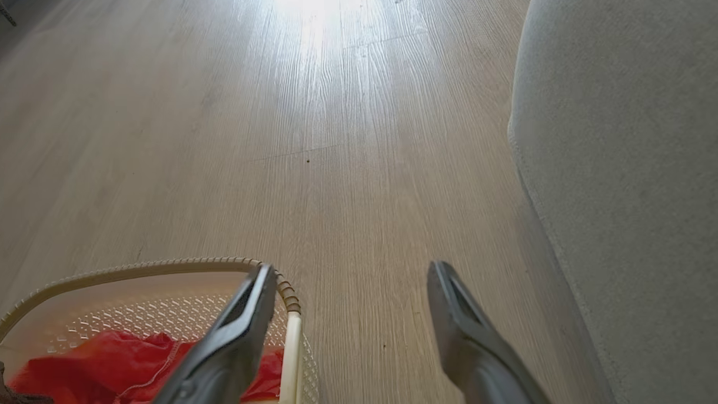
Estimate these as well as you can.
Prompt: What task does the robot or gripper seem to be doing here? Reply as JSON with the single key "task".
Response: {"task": "handling laundry in a basket"}

Prompt: Give the depth of the spot at pixel <22, 48> relative to the camera. Use centimeters. Tell me briefly.
Response: Close to 118.9cm.

Prompt: i need the depth for the spot at pixel <702, 186>
Use centimeters. Tell me briefly.
Response: 17.0cm or so.

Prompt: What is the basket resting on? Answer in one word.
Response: Floor

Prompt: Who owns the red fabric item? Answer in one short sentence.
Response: The photo doesn't show who owns it, so I can't tell.

Prompt: Please report the distance between the lens and the spot at <687, 166>. Use centimeters. Tell me briefly.
Response: Roughly 17.7cm from the viewpoint.

